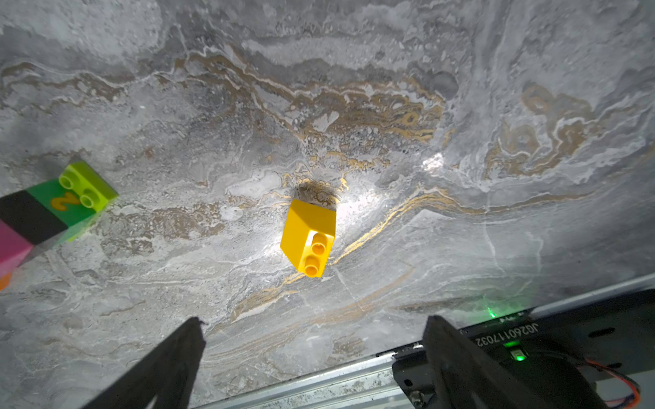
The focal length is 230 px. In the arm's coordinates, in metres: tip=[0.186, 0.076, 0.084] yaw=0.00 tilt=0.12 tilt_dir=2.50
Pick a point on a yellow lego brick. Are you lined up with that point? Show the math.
Yellow lego brick: pixel (310, 227)
Spot straight below the gripper: (326, 257)
Gap right in the image: about -0.010 m
Gap up in the image: about 0.017 m
Image right, in the arm's axes = (cos(yaw), sin(yaw)) = (cos(0.00), sin(0.00)) = (1.000, 0.000)
Image up, in the arm's axes = (-sin(yaw), cos(yaw)) = (0.000, 1.000)
Move = gap right * image right + gap up * image up = -0.010 * (1.000, 0.000) + 0.017 * (0.000, 1.000) = (-0.010, 0.017) m
Goal = tip + move = (0.186, 0.076) + (-0.010, 0.017) = (0.176, 0.093) m
Length of the move = sqrt((-0.010)^2 + 0.017^2) = 0.01972 m
Lined up (within 0.02 m)? 0.01972 < 0.02, so yes
